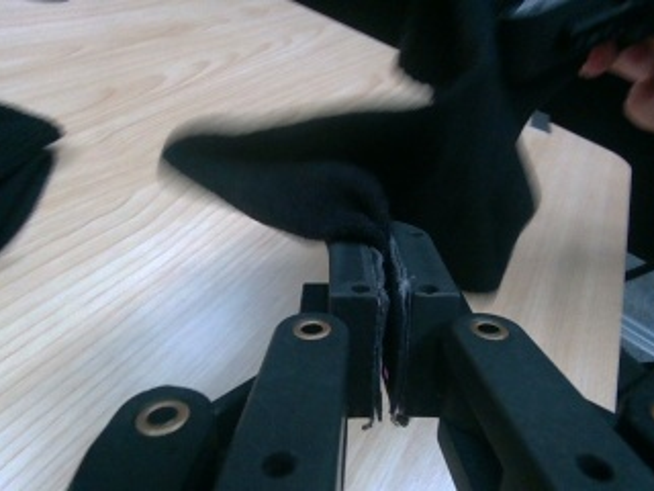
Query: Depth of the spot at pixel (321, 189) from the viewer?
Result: 11.2 centimetres
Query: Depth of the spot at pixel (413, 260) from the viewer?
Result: 8.9 centimetres
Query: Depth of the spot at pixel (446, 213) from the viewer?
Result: 14.2 centimetres
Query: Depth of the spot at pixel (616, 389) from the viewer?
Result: 22.0 centimetres
